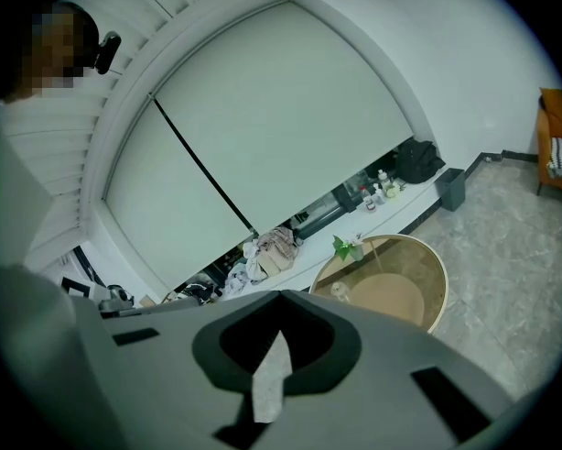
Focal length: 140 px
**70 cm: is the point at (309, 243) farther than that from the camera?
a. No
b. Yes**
b. Yes

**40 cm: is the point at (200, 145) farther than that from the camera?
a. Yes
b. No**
a. Yes

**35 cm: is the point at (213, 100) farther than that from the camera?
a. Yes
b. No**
a. Yes

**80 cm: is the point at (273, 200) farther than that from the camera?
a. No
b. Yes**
b. Yes

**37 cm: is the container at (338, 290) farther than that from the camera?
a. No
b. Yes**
b. Yes

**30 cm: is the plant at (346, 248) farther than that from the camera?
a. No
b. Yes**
b. Yes

